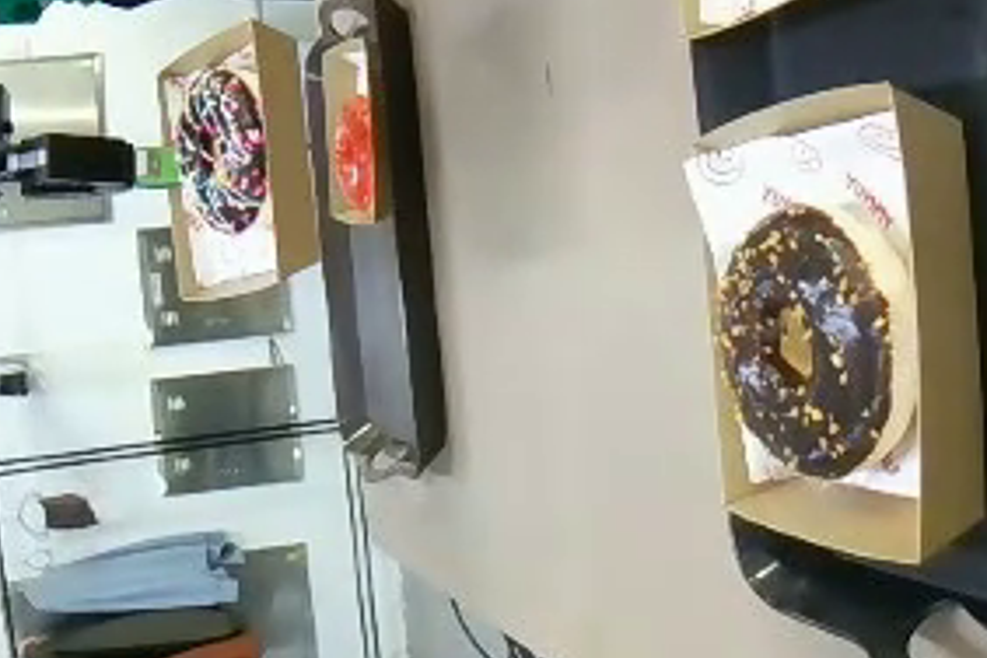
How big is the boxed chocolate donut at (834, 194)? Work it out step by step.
Physical size ≈ 14.6 cm
Edge pixels: (821, 97), (852, 551)
Size in pixels = √((852 − 821)² + (551 − 97)²) = 455 px
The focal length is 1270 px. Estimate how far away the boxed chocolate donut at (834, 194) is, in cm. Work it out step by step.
Distance = focal length × physical size / size in pixels = 1270 × 14.6 / 455 = 40.8 cm
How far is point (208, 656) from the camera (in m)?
4.190
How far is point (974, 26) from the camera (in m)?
0.344
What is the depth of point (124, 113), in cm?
410.1
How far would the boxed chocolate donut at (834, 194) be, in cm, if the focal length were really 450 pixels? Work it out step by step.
Distance = focal length × physical size / size in pixels = 450 × 14.6 / 455 = 14.4 cm
